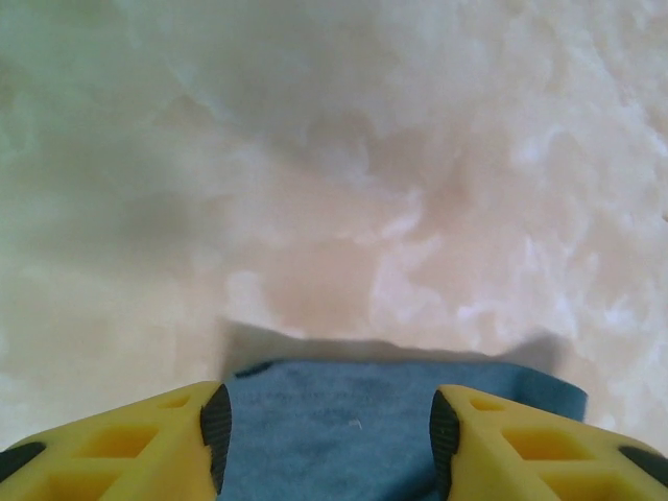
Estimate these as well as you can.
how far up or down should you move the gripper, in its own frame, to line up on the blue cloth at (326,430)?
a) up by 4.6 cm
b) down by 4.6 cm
b
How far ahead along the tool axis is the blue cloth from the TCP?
3.2 cm.
